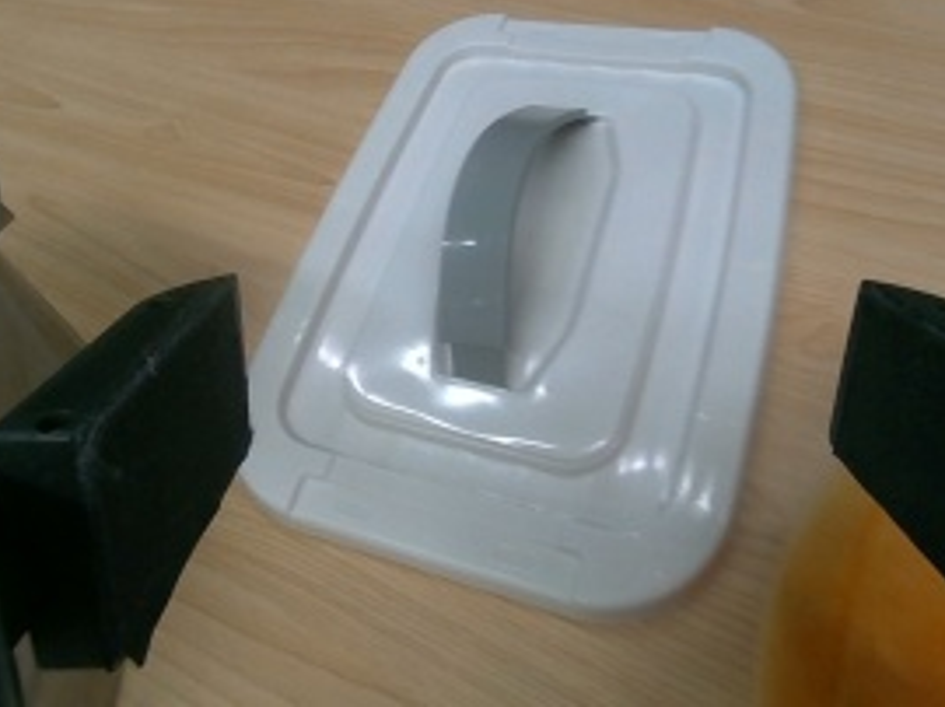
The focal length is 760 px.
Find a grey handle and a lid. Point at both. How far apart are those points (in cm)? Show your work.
Grey handle: at (505, 243), depth ≈ 24.1 cm
Lid: at (547, 323), depth ≈ 26.2 cm
Difference across the image ≈ 3.1 cm
Depth difference = 26.2 - 24.1 = 2.1 cm
Total distance = √(difference across the image² + depth difference²) = √(3.1² + 2.1²) = 3.7 cm
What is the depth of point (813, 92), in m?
0.306
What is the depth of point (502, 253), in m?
0.241
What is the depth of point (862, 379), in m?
0.091
